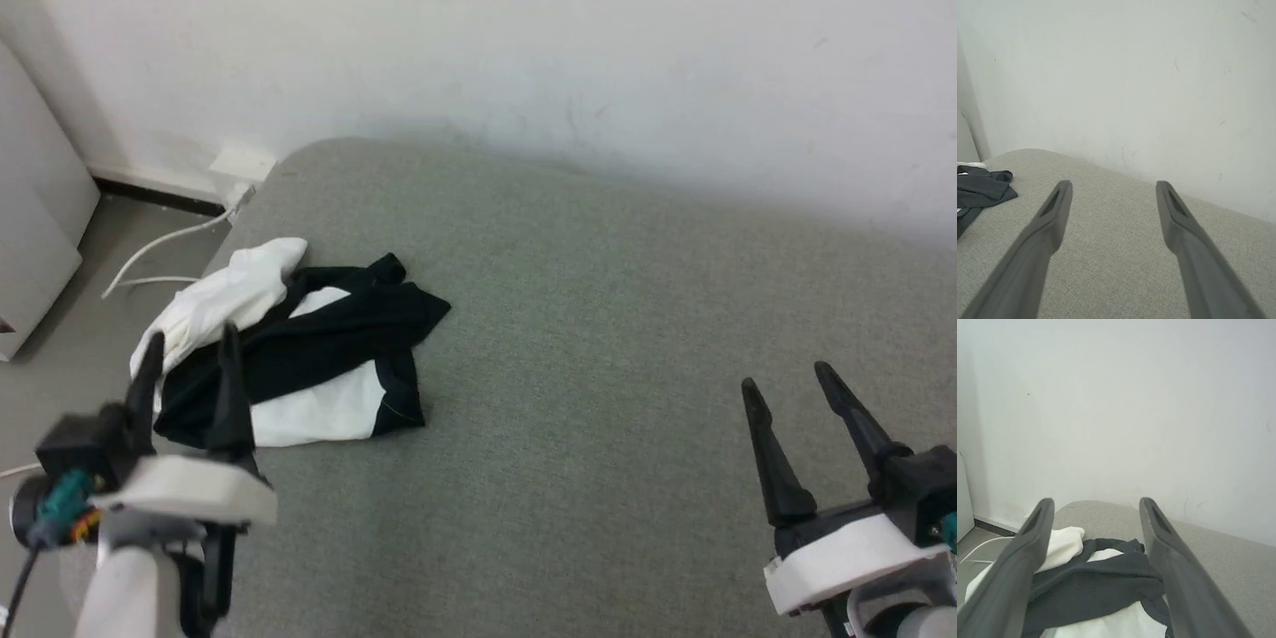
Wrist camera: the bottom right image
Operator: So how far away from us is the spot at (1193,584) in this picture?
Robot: approximately 2.5 in
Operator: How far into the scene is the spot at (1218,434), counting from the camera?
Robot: approximately 21.6 in
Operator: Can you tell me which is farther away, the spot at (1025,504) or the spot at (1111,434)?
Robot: the spot at (1025,504)
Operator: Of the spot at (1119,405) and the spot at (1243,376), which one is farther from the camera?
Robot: the spot at (1119,405)
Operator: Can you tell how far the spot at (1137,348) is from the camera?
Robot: approximately 20.7 in
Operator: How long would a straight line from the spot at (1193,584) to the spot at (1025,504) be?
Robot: approximately 33.1 in
